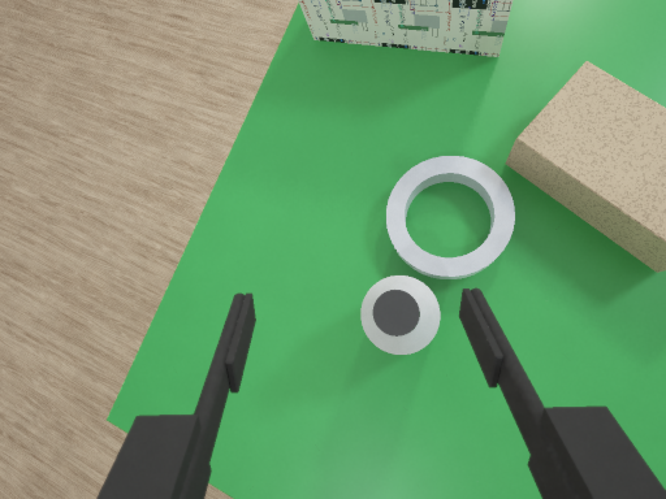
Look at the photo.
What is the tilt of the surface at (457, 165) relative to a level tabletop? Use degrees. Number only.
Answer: 1
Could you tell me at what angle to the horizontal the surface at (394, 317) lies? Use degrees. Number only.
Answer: 0
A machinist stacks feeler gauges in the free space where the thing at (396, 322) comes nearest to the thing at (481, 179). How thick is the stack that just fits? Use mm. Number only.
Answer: 14
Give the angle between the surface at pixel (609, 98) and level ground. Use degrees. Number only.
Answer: 0
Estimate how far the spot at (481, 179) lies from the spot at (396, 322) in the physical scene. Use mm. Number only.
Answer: 170
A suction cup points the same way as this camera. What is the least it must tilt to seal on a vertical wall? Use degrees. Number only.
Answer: 74
